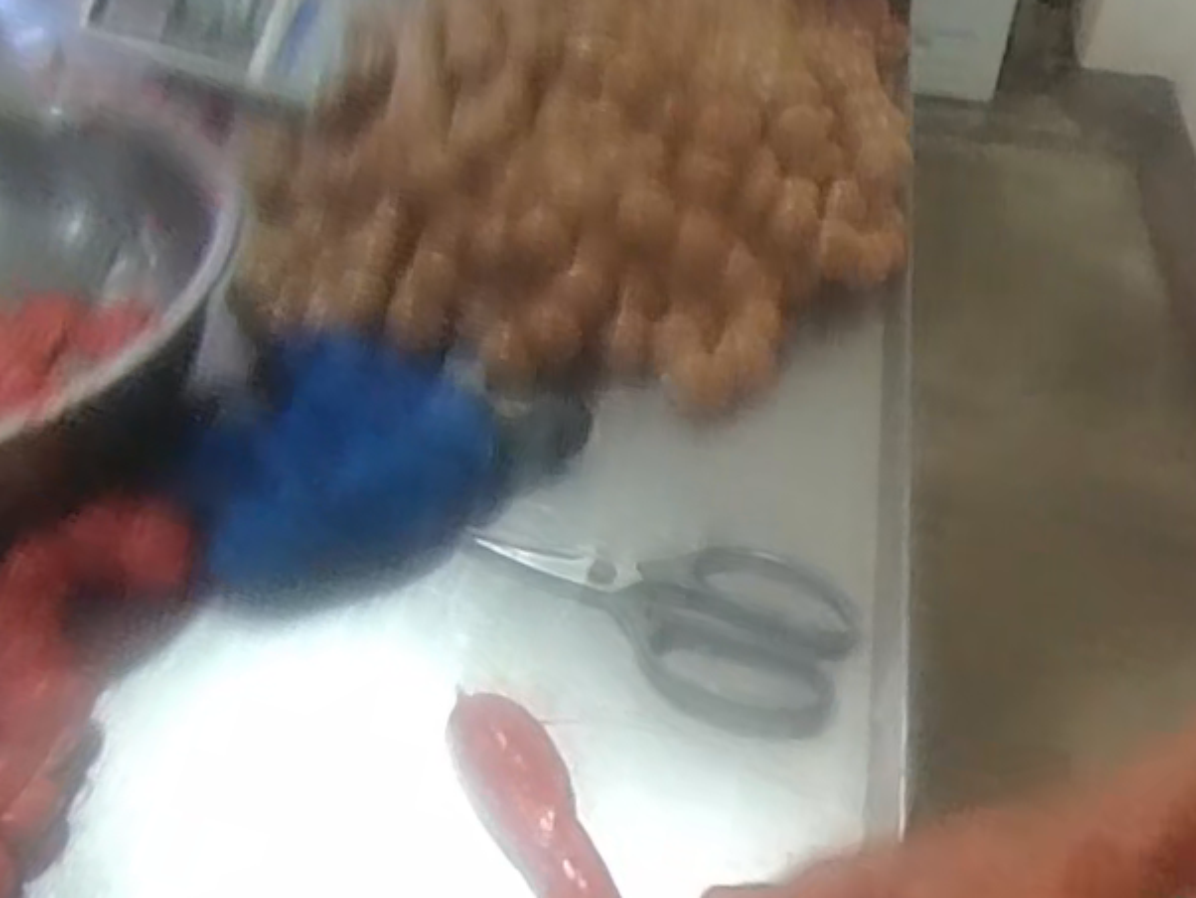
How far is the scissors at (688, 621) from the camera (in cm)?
54.9
